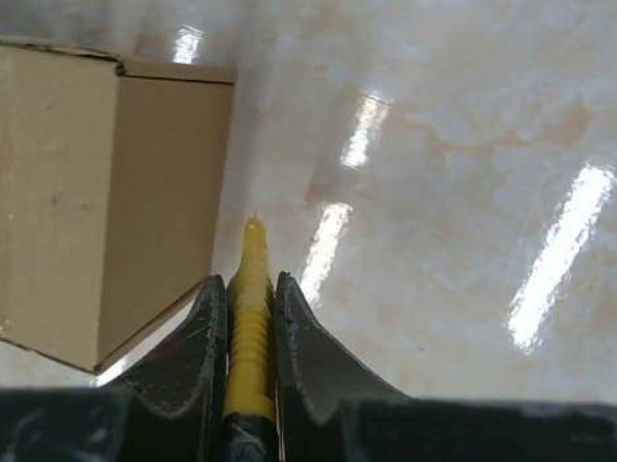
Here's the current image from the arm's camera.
### Next, the distance between pixel 4,226 and pixel 261,76. (in inches) A rough figure will do. Format: JSON
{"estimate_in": 5}

### Next, the distance between pixel 307,177 and pixel 56,182. (in inches) A rough figure will do. Format: JSON
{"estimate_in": 5}

### Next, the distance between pixel 430,31 and pixel 109,303. (in inches) A rough figure will do. Format: JSON
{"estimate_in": 7}

### From this vantage point, how far off is pixel 261,76, in inches? A rough figure will do. Format: JSON
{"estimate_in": 10}

### how far away is pixel 56,182 from the camera in this shot
(in inches) A rough figure will do. Format: JSON
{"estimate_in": 7}

